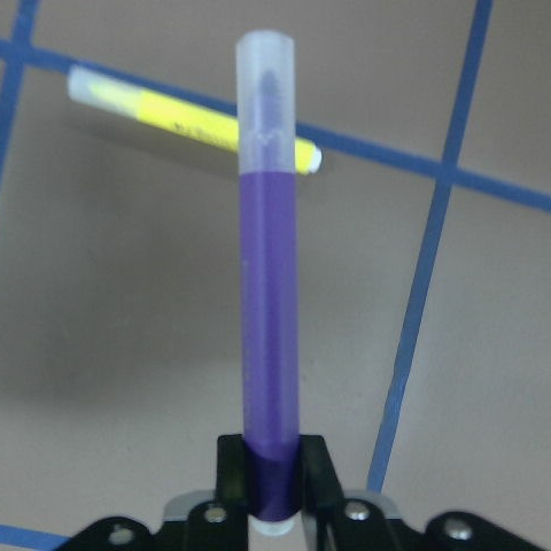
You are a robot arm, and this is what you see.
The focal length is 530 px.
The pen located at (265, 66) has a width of 1.5 centimetres.
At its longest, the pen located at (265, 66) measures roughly 13.5 centimetres.
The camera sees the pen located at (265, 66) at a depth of 14.7 centimetres.
